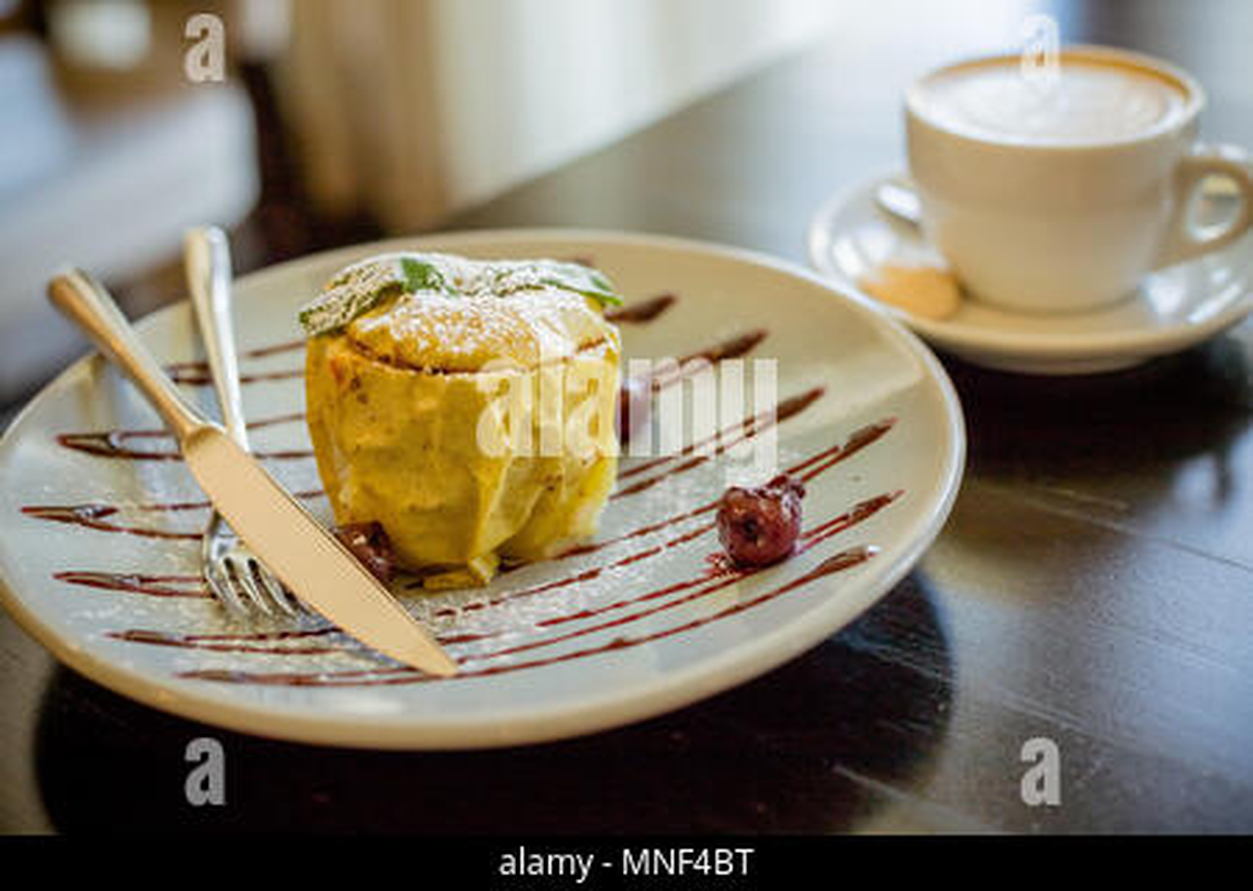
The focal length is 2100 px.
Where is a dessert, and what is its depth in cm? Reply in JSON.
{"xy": [463, 407], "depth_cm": 53.3}
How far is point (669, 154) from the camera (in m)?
0.83
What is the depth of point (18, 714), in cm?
51.3
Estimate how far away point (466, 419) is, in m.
0.53
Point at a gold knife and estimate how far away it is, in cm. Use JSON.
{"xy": [254, 497], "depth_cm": 54.4}
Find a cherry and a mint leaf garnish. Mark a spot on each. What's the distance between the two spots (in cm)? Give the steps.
Cherry: at (761, 522), depth ≈ 52.4 cm
Mint leaf garnish: at (444, 282), depth ≈ 56.6 cm
Gap in the image plane ≈ 10.4 cm
Depth gap = 56.6 - 52.4 = 4.2 cm
Straight-line distance = √(gap in the image plane² + depth gap²) = √(10.4² + 4.2²) = 11.2 cm
